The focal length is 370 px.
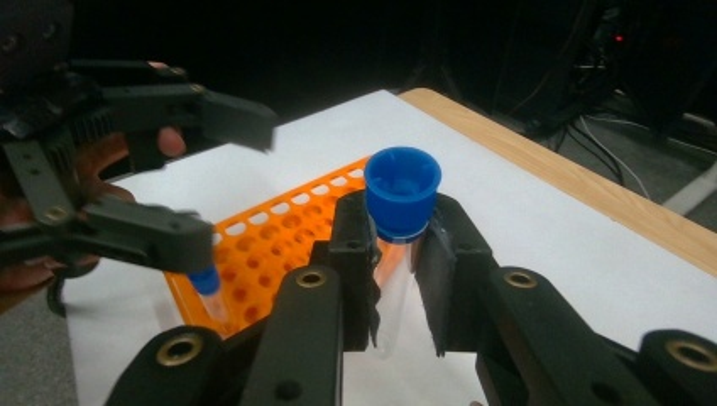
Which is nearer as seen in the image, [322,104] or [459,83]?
[322,104]

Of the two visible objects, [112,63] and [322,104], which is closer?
[112,63]

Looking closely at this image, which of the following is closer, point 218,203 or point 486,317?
point 486,317

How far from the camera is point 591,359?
1.96 inches

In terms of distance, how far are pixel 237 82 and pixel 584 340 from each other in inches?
45.71

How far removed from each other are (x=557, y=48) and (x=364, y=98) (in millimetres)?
1055

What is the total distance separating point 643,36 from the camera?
163.7 centimetres

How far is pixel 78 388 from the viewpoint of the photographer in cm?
27.7

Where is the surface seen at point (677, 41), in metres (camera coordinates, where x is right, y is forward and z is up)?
(1.231, 1.409, 0.620)

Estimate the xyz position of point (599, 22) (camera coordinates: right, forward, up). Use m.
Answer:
(1.061, 1.601, 0.788)

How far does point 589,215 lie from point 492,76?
1.24 metres

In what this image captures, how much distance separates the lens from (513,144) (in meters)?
0.54

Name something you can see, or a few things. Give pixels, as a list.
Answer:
- blue cap (403, 192)

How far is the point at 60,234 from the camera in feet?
0.38

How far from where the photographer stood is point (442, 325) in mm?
79

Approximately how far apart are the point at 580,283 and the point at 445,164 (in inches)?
8.20

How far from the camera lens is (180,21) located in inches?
35.31

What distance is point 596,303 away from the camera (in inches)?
12.75
